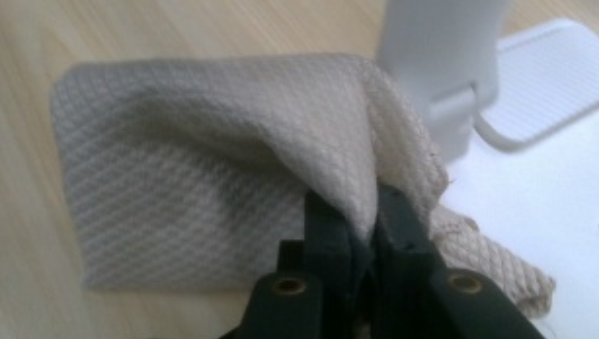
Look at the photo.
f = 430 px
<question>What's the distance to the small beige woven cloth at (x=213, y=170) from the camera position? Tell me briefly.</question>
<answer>Measured from the camera, the small beige woven cloth at (x=213, y=170) is 9.1 centimetres away.</answer>
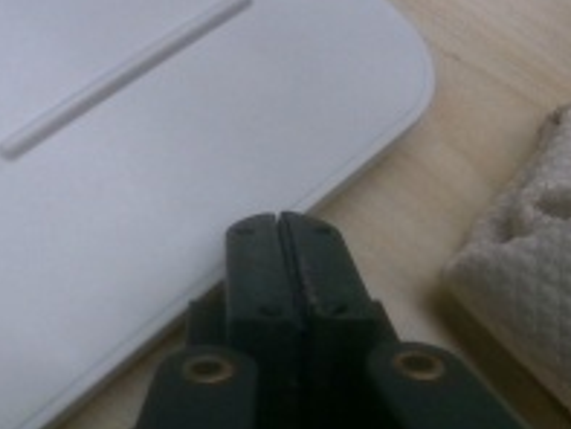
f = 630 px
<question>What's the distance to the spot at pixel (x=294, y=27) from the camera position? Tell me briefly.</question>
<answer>Measured from the camera, the spot at pixel (x=294, y=27) is 12.2 centimetres away.</answer>
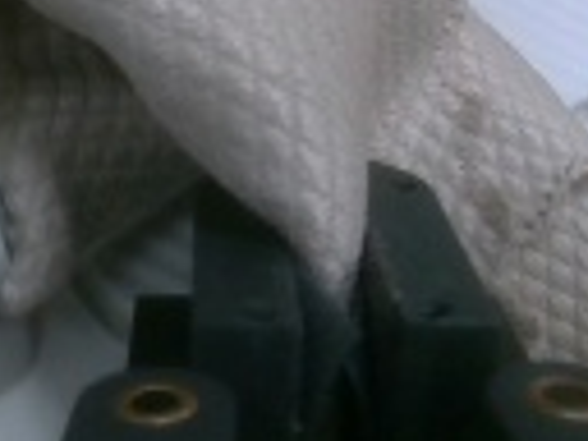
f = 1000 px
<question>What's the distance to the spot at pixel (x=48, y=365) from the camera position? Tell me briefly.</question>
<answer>Measured from the camera, the spot at pixel (x=48, y=365) is 9.9 centimetres away.</answer>
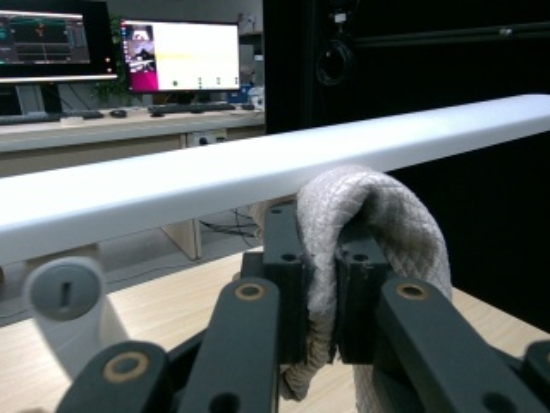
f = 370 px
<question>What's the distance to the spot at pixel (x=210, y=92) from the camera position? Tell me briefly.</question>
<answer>Measured from the camera, the spot at pixel (x=210, y=92) is 211.5 centimetres away.</answer>
